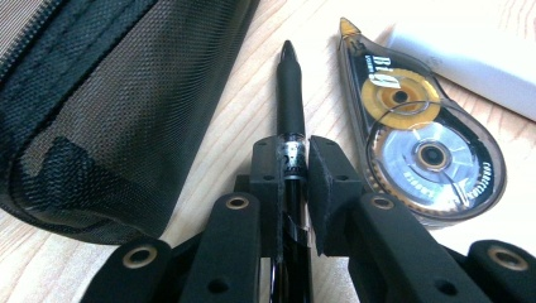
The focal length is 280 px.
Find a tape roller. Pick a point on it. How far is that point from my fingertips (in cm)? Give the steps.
Where the fingertips would meet: at (291, 169), depth ≈ 11.4 cm
Tape roller: at (422, 140), depth ≈ 10.2 cm
Forward = object depth − fingertip depth = 10.2 − 11.4 = -1.2 cm
Right of the fingertips ≈ 4.8 cm
Down from the fingertips ≈ -1.2 cm
Distance = √(forward² + right² + down²) = √((-1.2)² + 4.8² + (-1.2)²) = 5.1 cm
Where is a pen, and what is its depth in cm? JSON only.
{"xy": [291, 95], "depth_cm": 10.8}
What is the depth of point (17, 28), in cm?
16.1
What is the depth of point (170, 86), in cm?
7.7
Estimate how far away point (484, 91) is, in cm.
11.9
